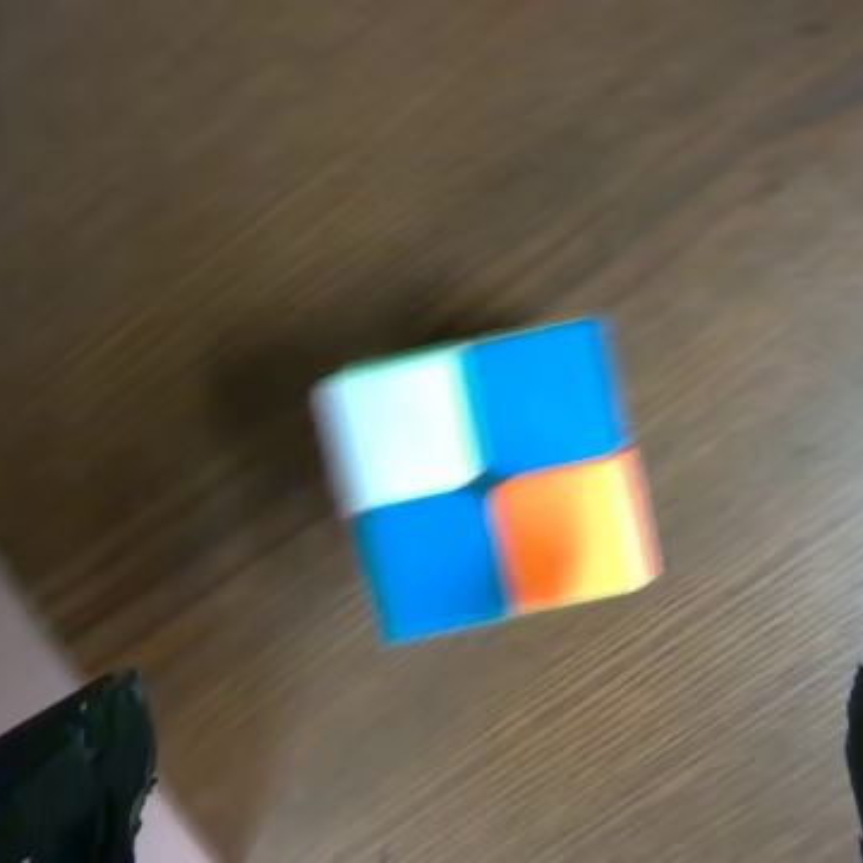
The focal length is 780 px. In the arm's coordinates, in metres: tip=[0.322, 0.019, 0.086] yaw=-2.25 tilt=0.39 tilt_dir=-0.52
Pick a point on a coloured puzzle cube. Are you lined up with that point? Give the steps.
Coloured puzzle cube: pixel (483, 463)
Going straight down, the gripper lands at: (495, 610)
Gap right in the image: about -0.004 m
Gap up in the image: about 0.027 m
Image right, in the arm's axes = (cos(yaw), sin(yaw)) = (cos(-2.25), sin(-2.25)) = (-0.628, -0.778)
Image up, in the arm's axes = (-sin(yaw), cos(yaw)) = (0.778, -0.628)
Move = gap right * image right + gap up * image up = -0.004 * (-0.628, -0.778) + 0.027 * (0.778, -0.628) = (0.024, -0.014) m
Target = tip + move = (0.322, 0.019) + (0.024, -0.014) = (0.346, 0.005) m
Distance to move = sqrt(0.024^2 + (-0.014)^2) = 0.028 m
Lined up (within 0.02 m)? 0.028 >= 0.02, so no
